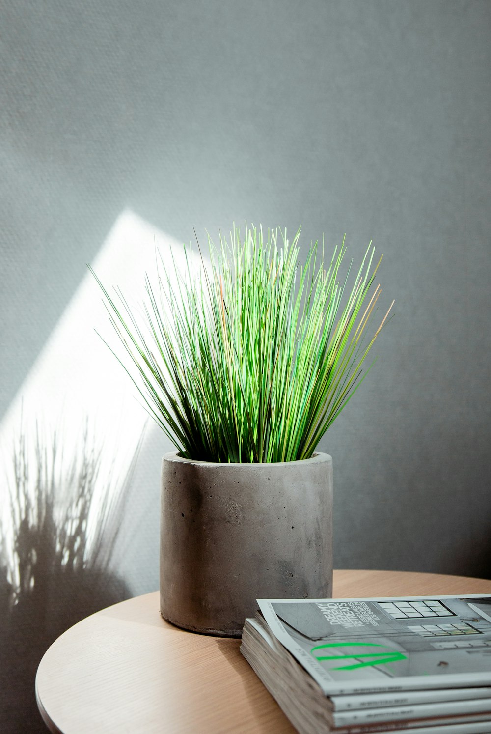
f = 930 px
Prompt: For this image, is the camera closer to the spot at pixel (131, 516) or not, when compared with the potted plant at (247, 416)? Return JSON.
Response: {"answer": false}

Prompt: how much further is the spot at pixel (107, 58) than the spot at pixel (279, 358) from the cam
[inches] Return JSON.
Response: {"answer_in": 8.3}

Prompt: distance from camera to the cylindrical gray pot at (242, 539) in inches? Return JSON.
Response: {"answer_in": 30.7}

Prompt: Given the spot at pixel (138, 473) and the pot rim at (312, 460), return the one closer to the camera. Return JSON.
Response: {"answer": "pot rim at (312, 460)"}

